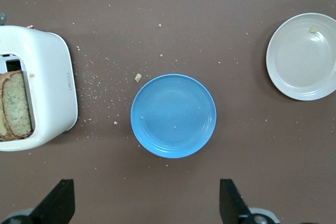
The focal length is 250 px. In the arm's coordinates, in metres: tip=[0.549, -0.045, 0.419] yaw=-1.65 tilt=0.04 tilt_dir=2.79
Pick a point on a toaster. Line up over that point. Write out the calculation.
Toaster: pixel (46, 85)
Spot straight below the gripper: (161, 93)
Gap right in the image ≈ -0.202 m
Gap up in the image ≈ 0.039 m
Image right, in the arm's axes = (cos(yaw), sin(yaw)) = (cos(-1.65), sin(-1.65)) = (-0.079, -0.997)
Image up, in the arm's axes = (-sin(yaw), cos(yaw)) = (0.997, -0.079)
Move = gap right × image right + gap up × image up = -0.202 × (-0.079, -0.997) + 0.039 × (0.997, -0.079) = (0.055, 0.198) m
Goal = tip + move = (0.549, -0.045) + (0.055, 0.198) = (0.604, 0.153) m
Distance to move = √(0.055² + 0.198²) = 0.205 m
Lined up before moving (within 0.02 m)? 0.205 ≥ 0.02, so no
